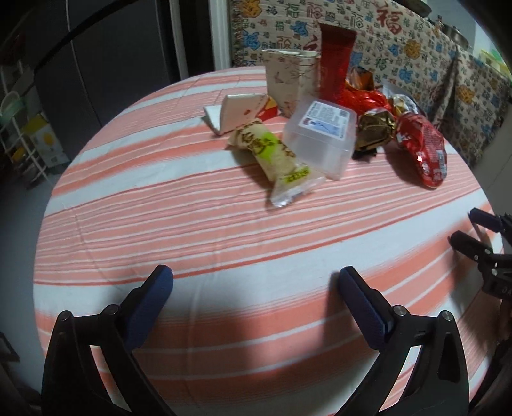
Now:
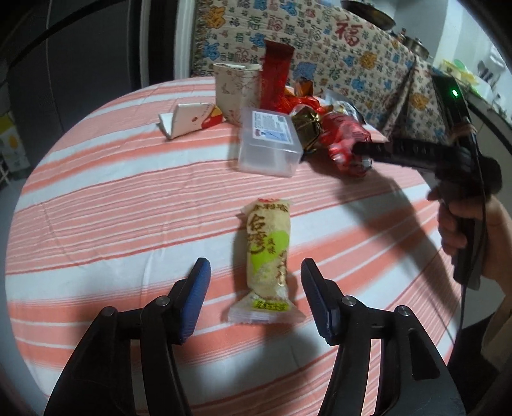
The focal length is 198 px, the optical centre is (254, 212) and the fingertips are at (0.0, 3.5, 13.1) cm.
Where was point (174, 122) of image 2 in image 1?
[224, 115]
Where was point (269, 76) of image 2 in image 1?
[329, 64]
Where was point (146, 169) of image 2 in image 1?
[192, 170]
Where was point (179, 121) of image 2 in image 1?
[229, 114]
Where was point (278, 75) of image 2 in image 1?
[339, 62]
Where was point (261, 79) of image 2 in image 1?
[320, 67]
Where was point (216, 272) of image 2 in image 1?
[280, 302]
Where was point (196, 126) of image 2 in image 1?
[248, 120]
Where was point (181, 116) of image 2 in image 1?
[231, 109]
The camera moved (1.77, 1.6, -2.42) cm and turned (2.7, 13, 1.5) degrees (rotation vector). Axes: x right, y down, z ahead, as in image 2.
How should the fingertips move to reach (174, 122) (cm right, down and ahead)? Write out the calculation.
Match in image 1: (224, 115)
Lens distortion: too large to triangulate
Depth by eye ~ 18.0 cm
Right of the camera ~ -8.4 cm
Down from the camera ~ -9.5 cm
From the fingertips = (right, down, depth) - fingertips = (-8.4, -9.5, 18.0) - (0.0, 3.5, 13.1) = (-8.4, -13.0, 4.9) cm
Is that point where the fingertips would close? no
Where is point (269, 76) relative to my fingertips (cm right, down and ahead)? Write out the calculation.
Match in image 1: (329, 64)
Lens distortion: too large to triangulate
Depth by eye ~ 18.2 cm
Right of the camera ~ 1.7 cm
Down from the camera ~ -15.2 cm
From the fingertips = (right, down, depth) - fingertips = (1.7, -15.2, 18.2) - (0.0, 3.5, 13.1) = (1.7, -18.7, 5.1) cm
Is that point where the fingertips would close? no
